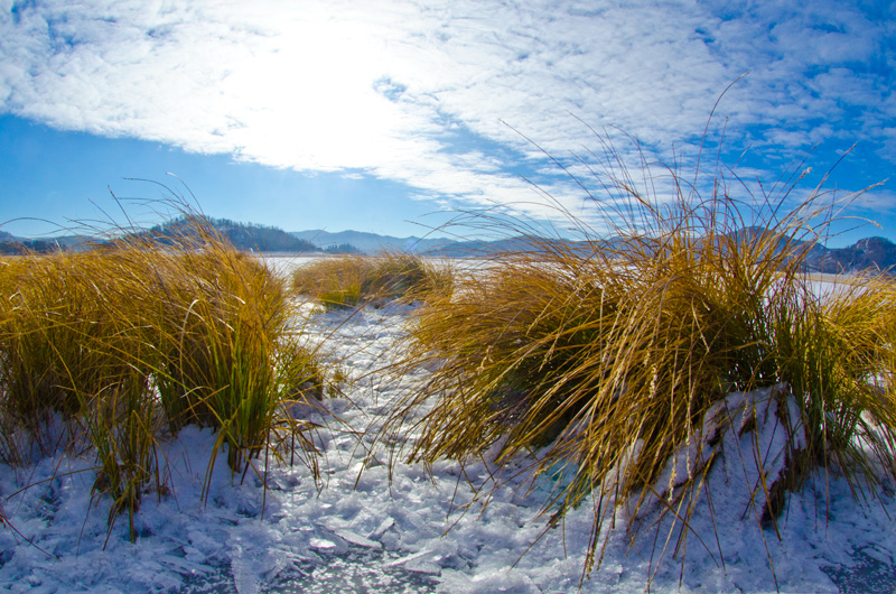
Please report the distance between the lens and the clump of reeds at (372,279). In feet, please. approx. 17.0 ft
